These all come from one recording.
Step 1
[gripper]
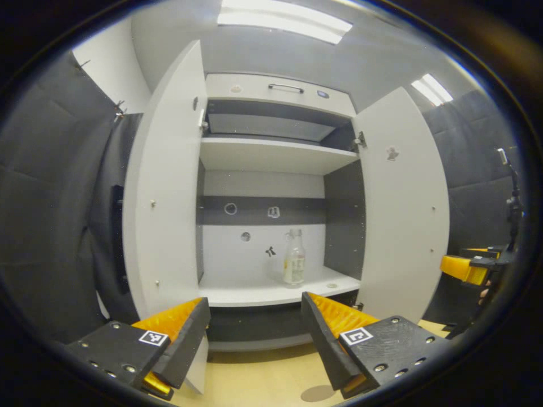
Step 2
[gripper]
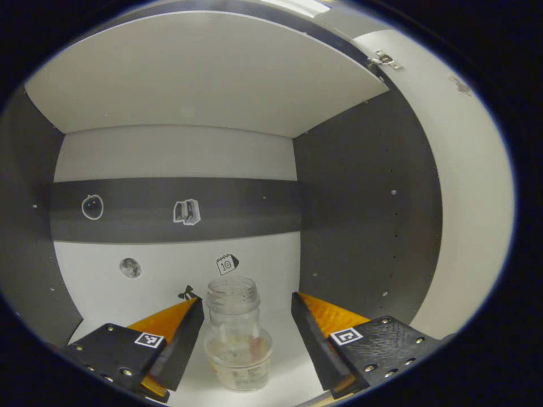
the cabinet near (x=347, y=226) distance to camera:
282 mm
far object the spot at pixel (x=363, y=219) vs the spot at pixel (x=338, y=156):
the spot at pixel (x=338, y=156)
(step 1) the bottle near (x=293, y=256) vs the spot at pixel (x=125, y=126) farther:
the spot at pixel (x=125, y=126)
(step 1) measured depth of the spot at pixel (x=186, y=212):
308 mm
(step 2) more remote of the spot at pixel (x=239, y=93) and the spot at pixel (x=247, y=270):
the spot at pixel (x=247, y=270)
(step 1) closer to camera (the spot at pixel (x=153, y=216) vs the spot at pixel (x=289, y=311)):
the spot at pixel (x=153, y=216)
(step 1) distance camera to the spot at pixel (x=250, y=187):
697 mm
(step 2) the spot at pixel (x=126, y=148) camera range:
218 mm
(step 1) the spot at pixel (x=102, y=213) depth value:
639 mm
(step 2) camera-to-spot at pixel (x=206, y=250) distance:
276 mm
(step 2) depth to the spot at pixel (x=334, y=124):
292 mm
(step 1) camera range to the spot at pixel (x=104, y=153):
708 mm
